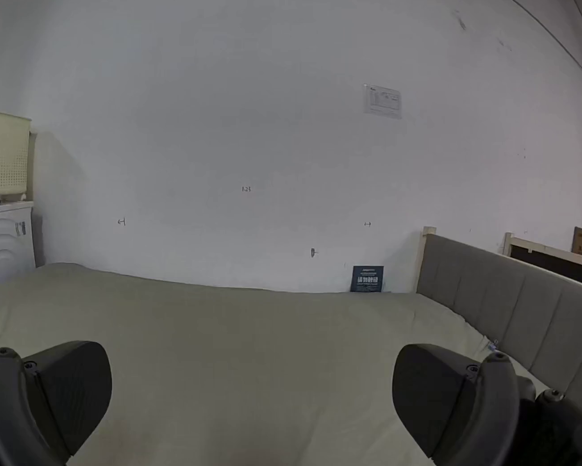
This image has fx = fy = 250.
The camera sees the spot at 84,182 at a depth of 1028 mm.
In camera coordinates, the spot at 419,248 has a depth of 1284 mm.
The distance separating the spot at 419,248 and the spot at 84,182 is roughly 1849 mm.
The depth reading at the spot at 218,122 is 1082 mm.
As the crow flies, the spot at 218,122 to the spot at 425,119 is 1115 mm.
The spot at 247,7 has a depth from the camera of 980 mm.
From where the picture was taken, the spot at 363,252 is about 1278 mm away.
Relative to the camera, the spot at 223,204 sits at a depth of 1149 mm.
